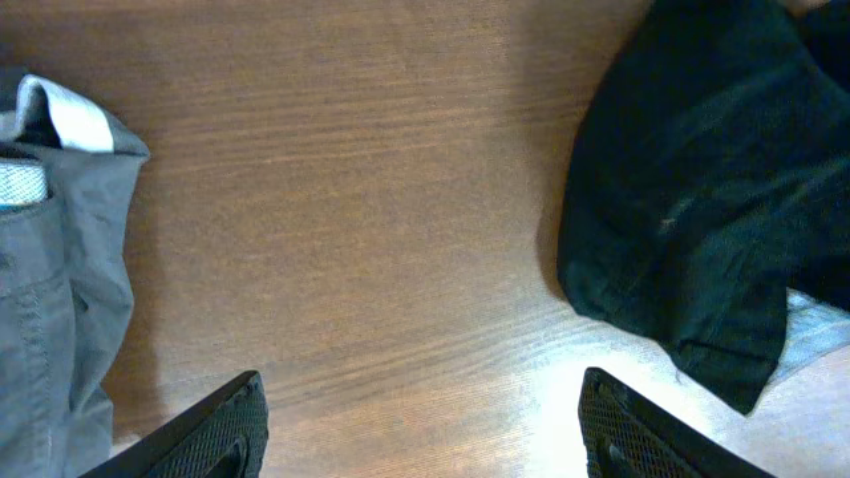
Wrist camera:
How far forward, along the gripper's axis, is the black cloth seen at <707, 219> from the tips of the jaws? (in cm) Tell me briefly. Something like 19.7 centimeters.
From the jaws, how far left or right is the black cloth seen at <707, 219>? (in cm) Tell me briefly. Close to 19.1 centimeters to the right.
